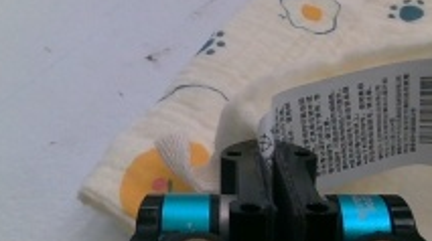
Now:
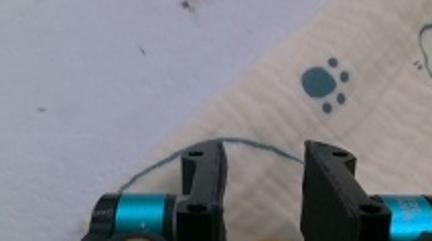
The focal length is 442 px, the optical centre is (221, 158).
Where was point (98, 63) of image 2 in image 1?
[90, 107]
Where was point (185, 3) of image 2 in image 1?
[149, 56]
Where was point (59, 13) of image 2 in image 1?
[59, 76]
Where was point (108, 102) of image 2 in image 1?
[99, 131]
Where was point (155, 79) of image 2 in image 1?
[131, 112]
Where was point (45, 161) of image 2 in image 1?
[58, 176]
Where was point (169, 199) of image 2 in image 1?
on the gripper
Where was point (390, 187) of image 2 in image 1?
hidden
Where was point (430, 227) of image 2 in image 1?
on the gripper
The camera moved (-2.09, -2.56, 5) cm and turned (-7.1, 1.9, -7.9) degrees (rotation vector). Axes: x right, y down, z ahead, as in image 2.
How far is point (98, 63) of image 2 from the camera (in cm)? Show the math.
In image 1: (90, 107)
Lens distortion: small
With the camera's turn undone = (90, 107) rotated by (7.1, -1.9, 7.9) degrees = (83, 30)
Disparity in y = 30 - 63 = -33 px
Pixels from centre = 30 - 158 = -128 px
Depth = (focal length * move down - pixels from centre * move ahead) / disparity = (442 * (-2.56) - (-128) * 5) / (-33) = (-1131.52 - (-640)) / (-33) = -491.52 / (-33) = 14.9 cm
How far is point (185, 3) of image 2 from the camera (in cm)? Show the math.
In image 1: (149, 56)
Lens distortion: small
With the camera's turn undone = (149, 56) rotated by (7.1, -1.9, 7.9) degrees = (150, -15)
Disparity in x = 150 - 185 = -35 px
Pixels from centre = 150 - 221 = -71 px
Depth = (focal length * move right - pixels from centre * move ahead) / disparity = (442 * (-2.09) - (-71) * 5) / (-35) = (-923.78 - (-355)) / (-35) = -568.78 / (-35) = 16.3 cm
